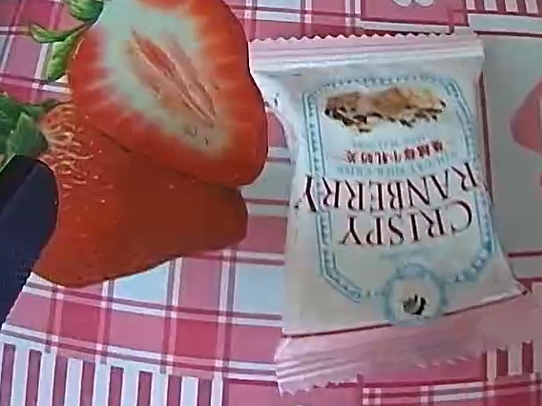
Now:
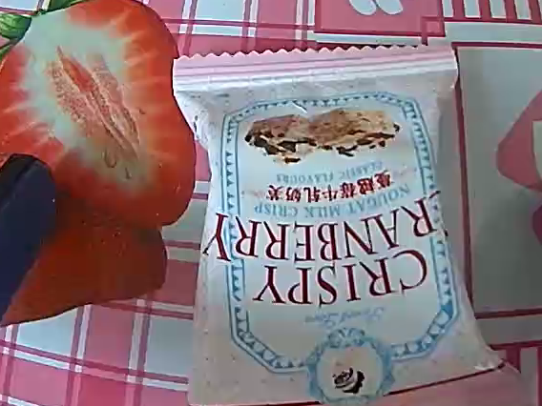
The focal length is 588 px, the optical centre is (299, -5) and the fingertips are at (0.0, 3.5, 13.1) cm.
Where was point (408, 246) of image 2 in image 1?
[457, 198]
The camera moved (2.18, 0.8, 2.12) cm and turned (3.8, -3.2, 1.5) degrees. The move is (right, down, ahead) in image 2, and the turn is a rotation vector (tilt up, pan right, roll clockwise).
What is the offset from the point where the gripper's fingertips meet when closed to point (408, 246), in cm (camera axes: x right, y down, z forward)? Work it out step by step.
Same point in image 1: (457, 198)
Lens distortion: large, but it has little effect on this depth
Without the rotation = (457, 198) rotated by (-3.8, 3.2, -1.5) degrees = (503, 242)
Shift in x = 503 - 408 = 95 px
Pixels from centre = 503 - 299 = 204 px
Depth = (focal length * move right - pixels from centre * move ahead) / shift = (588 * 2.18 - 204 * 2.12) / 95 = (1281.84 - 432.48) / 95 = 849.36 / 95 = 8.9 cm
Right of the camera ~ 1.8 cm
Down from the camera ~ 4.1 cm
Offset = (right, down, depth) - fingertips = (1.8, 4.1, 8.9) - (0.0, 3.5, 13.1) = (1.8, 0.6, -4.2) cm
Between the fingers? maybe
